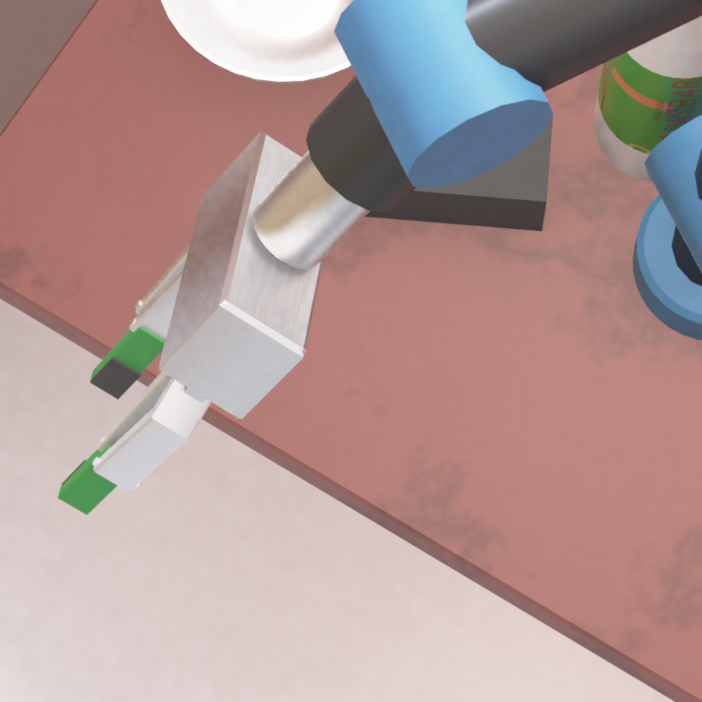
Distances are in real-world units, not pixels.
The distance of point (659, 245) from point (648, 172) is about 0.08 metres.
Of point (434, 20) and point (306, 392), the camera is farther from point (306, 392).
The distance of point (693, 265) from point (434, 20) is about 0.41 metres.
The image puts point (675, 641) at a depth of 1.70 metres.
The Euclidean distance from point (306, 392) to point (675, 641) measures 0.26 metres.
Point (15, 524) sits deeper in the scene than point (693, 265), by 0.81 metres.
